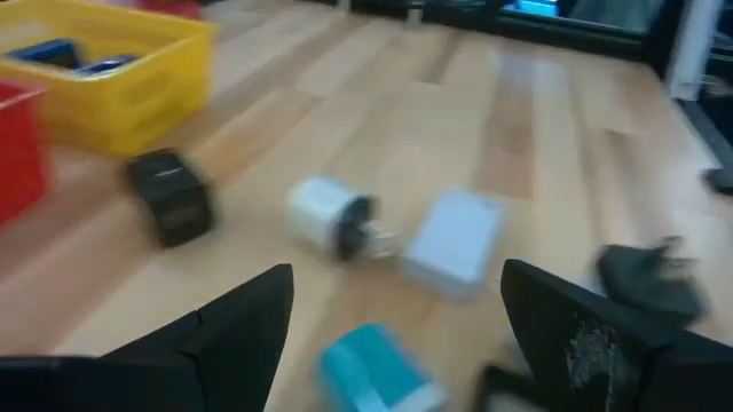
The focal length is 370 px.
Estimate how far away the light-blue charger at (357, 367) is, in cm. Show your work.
True size ≈ 3.5 cm
Opposite edges: (317, 367), (419, 367)
Apparent size = 419 − 317 = 102 px
Depth = focal length × true size / apparent size = 370 × 3.5 / 102 = 12.7 cm
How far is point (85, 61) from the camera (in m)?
0.30
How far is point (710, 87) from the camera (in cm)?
48.4
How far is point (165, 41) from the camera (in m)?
0.28
